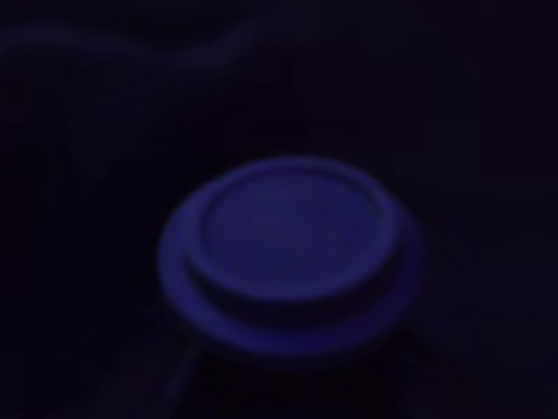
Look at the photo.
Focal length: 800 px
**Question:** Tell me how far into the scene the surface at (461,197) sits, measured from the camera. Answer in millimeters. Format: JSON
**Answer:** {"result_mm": 168}

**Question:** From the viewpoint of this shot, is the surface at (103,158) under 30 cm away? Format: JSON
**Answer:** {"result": true}

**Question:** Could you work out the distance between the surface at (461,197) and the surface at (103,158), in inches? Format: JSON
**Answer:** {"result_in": 2.9}

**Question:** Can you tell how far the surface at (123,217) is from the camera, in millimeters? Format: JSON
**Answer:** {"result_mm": 150}

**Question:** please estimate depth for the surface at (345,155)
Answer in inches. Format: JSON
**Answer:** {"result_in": 6.9}

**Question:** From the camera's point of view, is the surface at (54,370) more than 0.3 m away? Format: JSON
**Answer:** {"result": false}

